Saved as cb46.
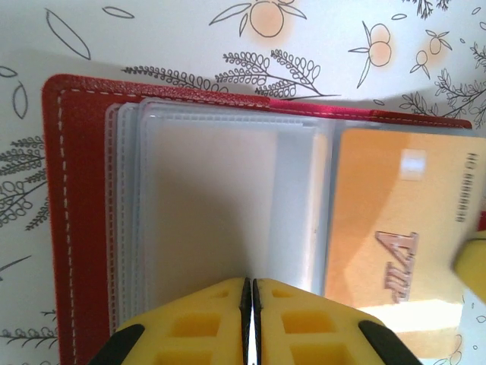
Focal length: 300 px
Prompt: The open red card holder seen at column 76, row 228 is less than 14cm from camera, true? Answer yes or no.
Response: Yes.

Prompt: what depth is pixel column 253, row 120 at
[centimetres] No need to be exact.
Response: 8

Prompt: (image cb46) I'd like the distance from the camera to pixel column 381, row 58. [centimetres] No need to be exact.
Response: 11

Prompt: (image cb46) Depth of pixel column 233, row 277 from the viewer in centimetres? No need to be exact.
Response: 9

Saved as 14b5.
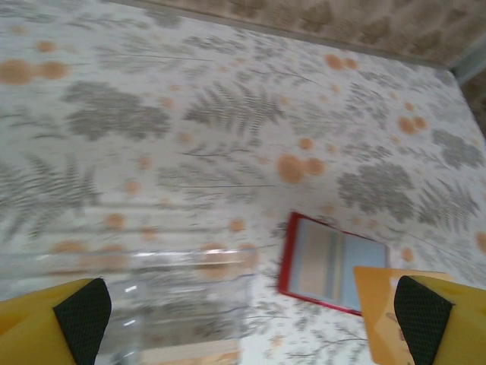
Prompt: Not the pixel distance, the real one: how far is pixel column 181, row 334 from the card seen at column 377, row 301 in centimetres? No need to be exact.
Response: 20

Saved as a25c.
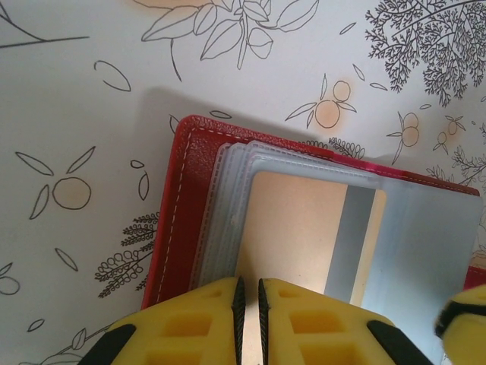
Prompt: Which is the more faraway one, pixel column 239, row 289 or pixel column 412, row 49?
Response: pixel column 412, row 49

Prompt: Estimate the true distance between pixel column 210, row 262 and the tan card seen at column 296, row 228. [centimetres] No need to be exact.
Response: 3

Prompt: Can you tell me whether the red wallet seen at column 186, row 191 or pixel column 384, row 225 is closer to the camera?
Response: red wallet seen at column 186, row 191

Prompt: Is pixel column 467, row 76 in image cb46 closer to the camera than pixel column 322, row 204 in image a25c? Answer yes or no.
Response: No.

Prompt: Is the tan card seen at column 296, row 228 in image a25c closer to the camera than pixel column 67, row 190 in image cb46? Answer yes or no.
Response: No.

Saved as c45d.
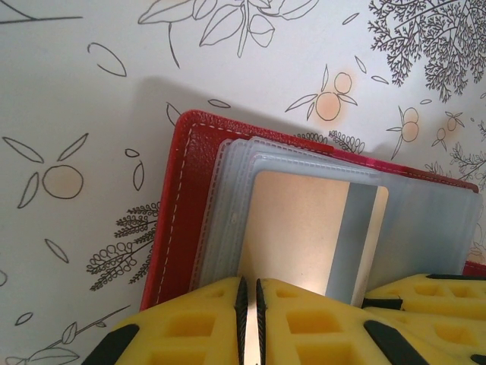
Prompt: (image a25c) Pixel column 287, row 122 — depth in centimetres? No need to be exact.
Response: 11

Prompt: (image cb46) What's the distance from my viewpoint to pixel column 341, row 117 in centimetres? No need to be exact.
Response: 10

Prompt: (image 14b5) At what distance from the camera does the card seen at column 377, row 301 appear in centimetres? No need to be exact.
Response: 19

